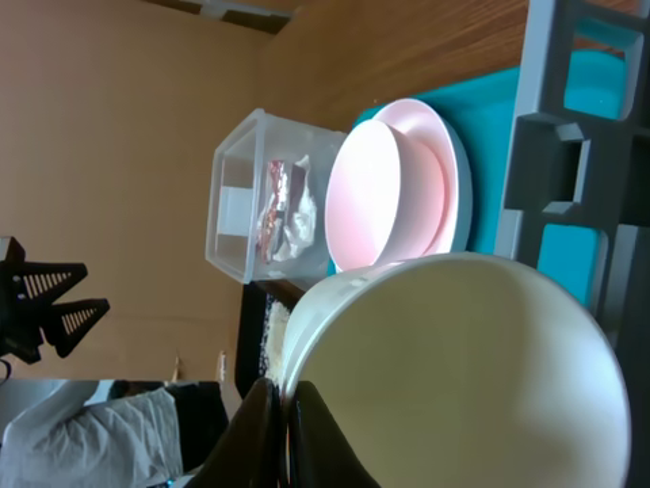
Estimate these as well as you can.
(1) Depth-wise, the spot at 438,438 or the spot at 415,56: which comes first? Reply in plain English.
Solution: It's the spot at 438,438.
(2) What's the distance from my viewpoint to the spot at 534,124? Reply in plain English.
Solution: 14.5 centimeters from the camera.
(3) Which object has the greater depth, the spot at 416,83 or the spot at 134,317? Reply in plain English.
Solution: I'd go with the spot at 134,317.
(4) Work out how far the spot at 614,58 is from the spot at 134,317. Reply in plain English.
Solution: About 100.8 centimeters.
(5) How far is the spot at 614,58 from where the picture was taken? Reply in plain English.
Solution: Looks like 20.5 centimeters.
(6) Estimate depth: the spot at 249,63. Reply in plain English.
Solution: 103.4 centimeters or so.
